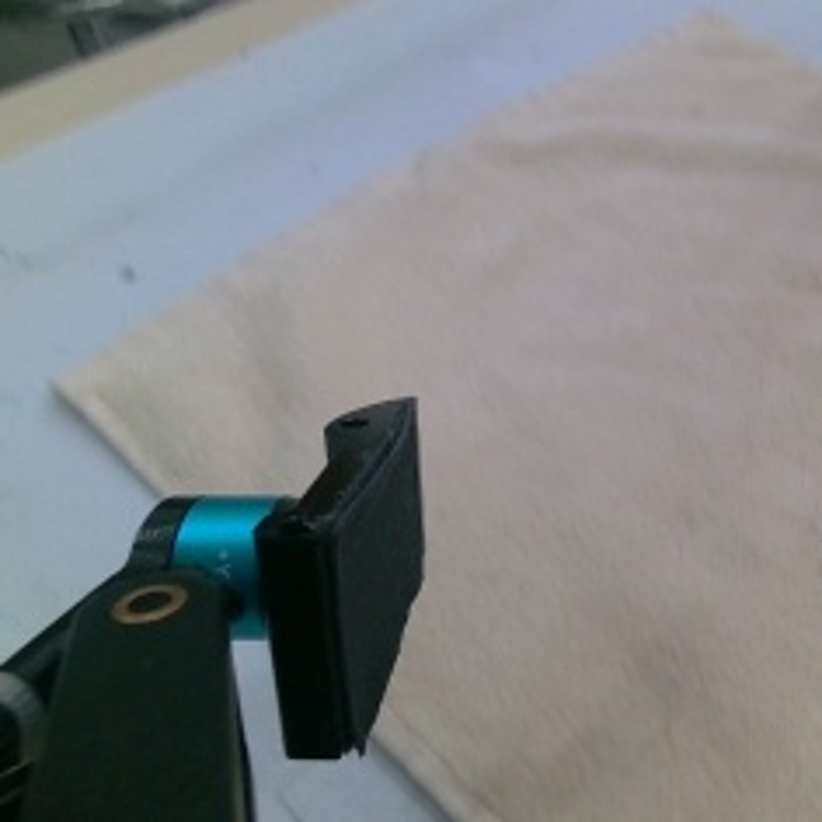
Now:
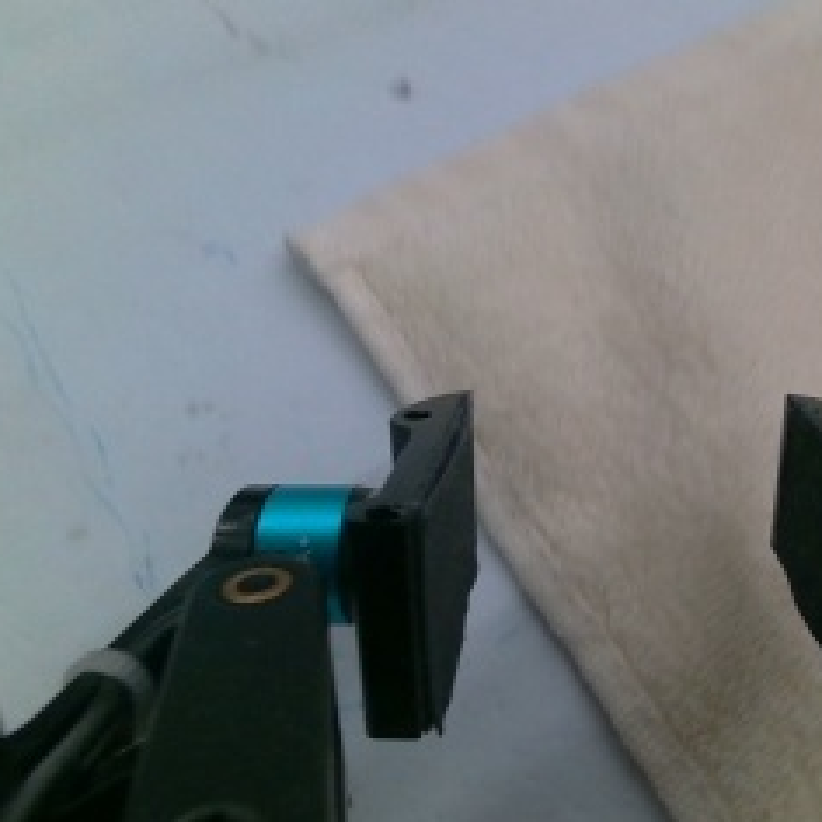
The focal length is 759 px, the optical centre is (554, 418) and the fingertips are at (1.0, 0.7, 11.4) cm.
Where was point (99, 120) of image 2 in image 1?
out of view
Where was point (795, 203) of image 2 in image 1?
[375, 302]
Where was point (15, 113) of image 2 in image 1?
out of view
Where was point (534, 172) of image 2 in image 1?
[210, 313]
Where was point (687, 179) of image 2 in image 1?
[306, 299]
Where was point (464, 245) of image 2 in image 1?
[163, 366]
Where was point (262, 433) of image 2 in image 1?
[47, 507]
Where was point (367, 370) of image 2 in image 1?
[118, 463]
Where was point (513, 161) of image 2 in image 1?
[196, 308]
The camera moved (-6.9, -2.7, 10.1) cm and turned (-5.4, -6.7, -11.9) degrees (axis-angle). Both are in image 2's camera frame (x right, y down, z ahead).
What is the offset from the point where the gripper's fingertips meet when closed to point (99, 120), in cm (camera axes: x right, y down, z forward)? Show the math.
In image 1: out of view, so can't triangulate
Depth ~ 15.7 cm
Right of the camera = (x - centre x) * depth / focal length = (99 - 554) * 15.7 / 759 = -9.4 cm
Down from the camera = (y - centre y) * depth / focal length = (120 - 418) * 15.7 / 759 = -6.2 cm
From the fingertips = (right, down, depth) - fingertips = (-9.4, -6.2, 15.7) - (1.0, 0.7, 11.4) = (-10.4, -6.9, 4.3) cm
Between the fingers? no
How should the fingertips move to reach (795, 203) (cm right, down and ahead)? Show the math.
In image 1: (375, 302)
Lens distortion: small
Corrected for the turn = (375, 302) rotated by (5.4, 6.7, 11.9) degrees = (498, 205)
Disparity in x = 498 - 795 = -297 px
Pixels from centre = 498 - 554 = -56 px
Depth = (focal length * move right - pixels from centre * move ahead) / disparity = (759 * (-6.9) - (-56) * 10.1) / (-297) = (-5237.1 - (-565.6)) / (-297) = -4671.5 / (-297) = 15.7 cm
Right of the camera = (x - centre x) * depth / focal length = (795 - 554) * 15.7 / 759 = 5.0 cm
Down from the camera = (y - centre y) * depth / focal length = (203 - 418) * 15.7 / 759 = -4.4 cm
From the fingertips = (right, down, depth) - fingertips = (5.0, -4.4, 15.7) - (1.0, 0.7, 11.4) = (4.0, -5.1, 4.3) cm
Between the fingers? no
